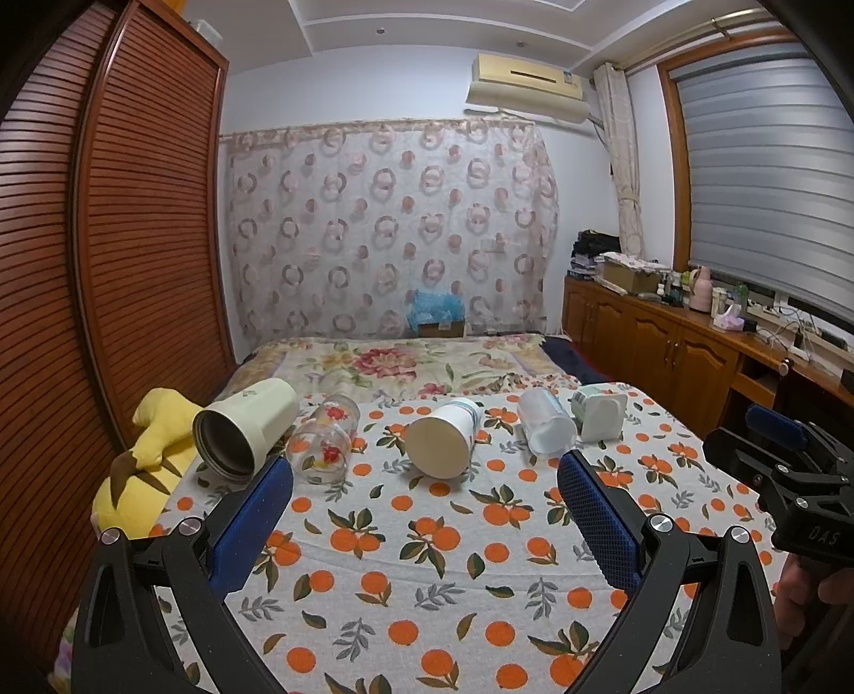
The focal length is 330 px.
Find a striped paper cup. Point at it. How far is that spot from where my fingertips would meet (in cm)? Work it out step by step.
Where the fingertips would meet: at (426, 448), depth ≈ 13.1 cm
Striped paper cup: at (446, 438), depth ≈ 31.3 cm
Forward = object depth − fingertip depth = 31.3 − 13.1 = 18.2 cm
Right of the fingertips ≈ 1.9 cm
Down from the fingertips ≈ 3.8 cm
Distance = √(forward² + right² + down²) = √(18.2² + 1.9² + 3.8²) = 18.7 cm
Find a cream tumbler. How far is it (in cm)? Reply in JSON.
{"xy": [243, 427], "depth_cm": 28.6}
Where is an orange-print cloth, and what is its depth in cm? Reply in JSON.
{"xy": [427, 561], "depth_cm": 23.3}
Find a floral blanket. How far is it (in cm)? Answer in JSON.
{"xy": [401, 369], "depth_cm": 127.8}
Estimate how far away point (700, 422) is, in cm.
105.7
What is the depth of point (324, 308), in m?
2.166
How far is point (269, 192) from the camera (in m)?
1.818
